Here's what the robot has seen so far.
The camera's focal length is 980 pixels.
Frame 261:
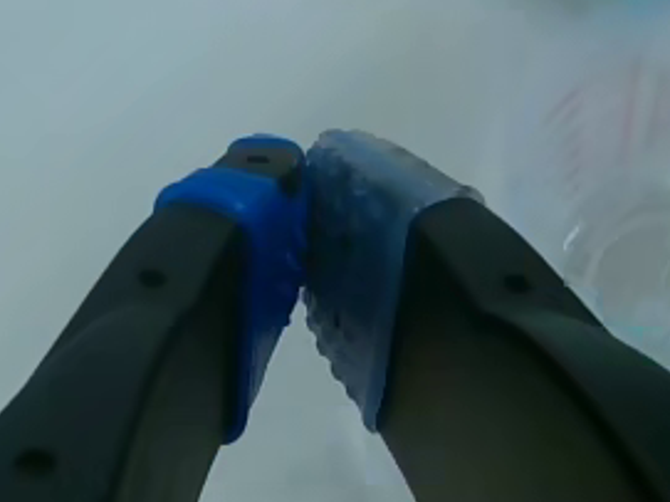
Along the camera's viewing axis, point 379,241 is 11.1cm out.
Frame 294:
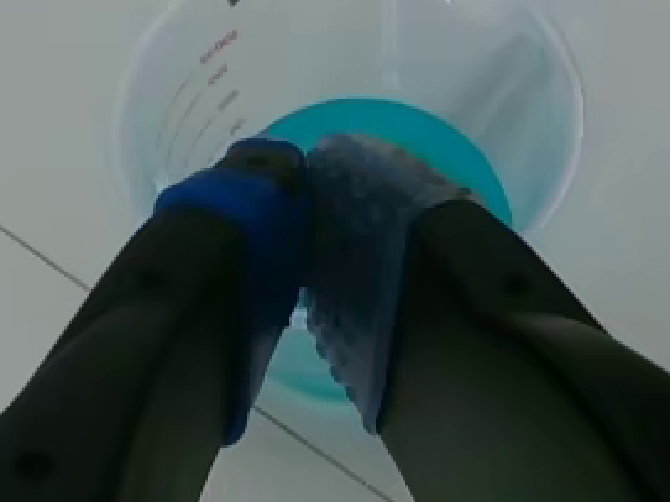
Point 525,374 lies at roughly 8.5cm from the camera.
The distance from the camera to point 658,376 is 8.3cm.
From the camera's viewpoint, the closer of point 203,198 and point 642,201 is point 203,198.
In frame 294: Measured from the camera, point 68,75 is 30.6cm away.
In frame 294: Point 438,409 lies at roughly 10.3cm from the camera.
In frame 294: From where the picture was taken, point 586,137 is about 28.0cm away.
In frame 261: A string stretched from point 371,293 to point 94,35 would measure 25.3cm.
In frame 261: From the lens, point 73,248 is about 30.6cm away.
